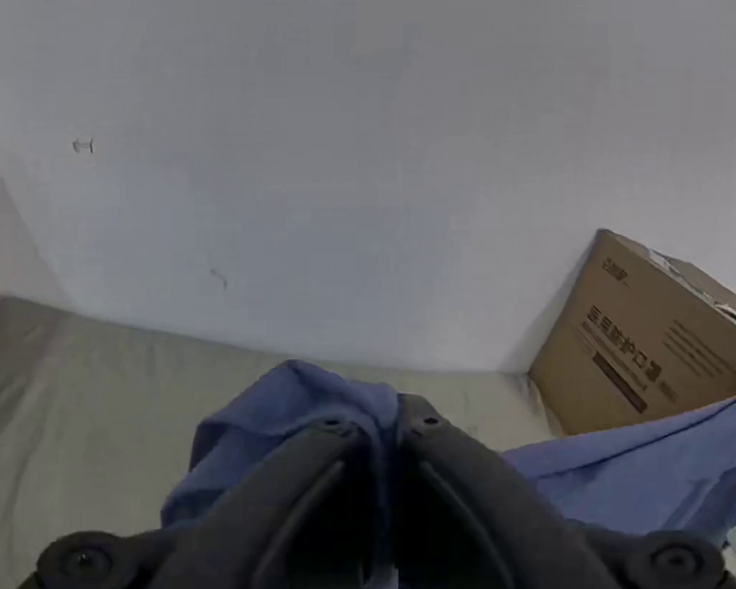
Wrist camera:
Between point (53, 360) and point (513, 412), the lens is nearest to point (53, 360).
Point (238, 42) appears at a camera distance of 61 cm.
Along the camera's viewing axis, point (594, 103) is 78 cm out.
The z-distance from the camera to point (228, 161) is 73 cm.
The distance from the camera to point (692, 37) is 71 cm.
